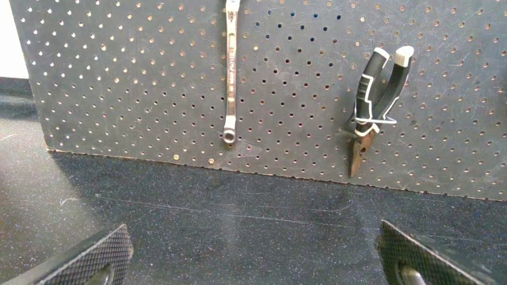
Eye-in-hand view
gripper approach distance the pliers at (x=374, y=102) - 9.0in
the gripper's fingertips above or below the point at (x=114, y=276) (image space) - Above
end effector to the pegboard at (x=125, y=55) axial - 10.4in
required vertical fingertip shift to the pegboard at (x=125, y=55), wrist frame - 1.1in up
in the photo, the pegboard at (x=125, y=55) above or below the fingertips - Above
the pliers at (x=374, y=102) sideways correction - 5.2in right
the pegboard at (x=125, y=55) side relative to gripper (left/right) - Left
